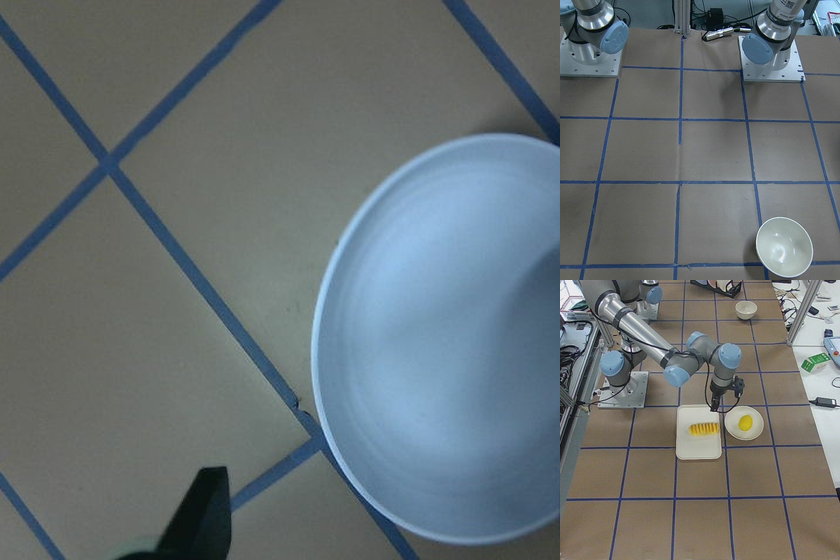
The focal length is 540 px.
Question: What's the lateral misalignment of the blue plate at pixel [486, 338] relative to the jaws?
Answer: Right: 66 millimeters

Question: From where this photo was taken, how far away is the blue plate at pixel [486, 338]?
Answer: 317 millimeters

